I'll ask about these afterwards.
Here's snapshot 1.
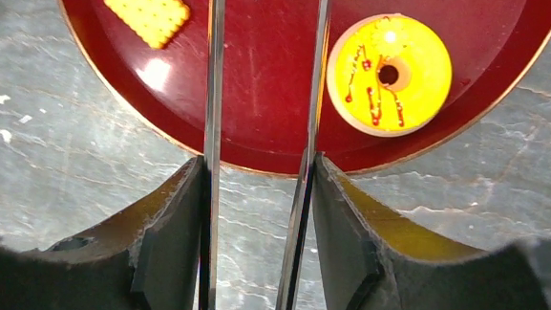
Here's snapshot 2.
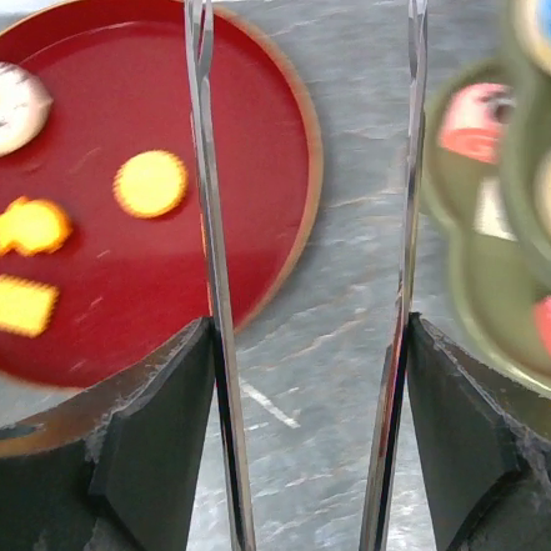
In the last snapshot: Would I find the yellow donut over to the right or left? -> Left
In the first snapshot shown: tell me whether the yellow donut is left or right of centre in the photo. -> Right
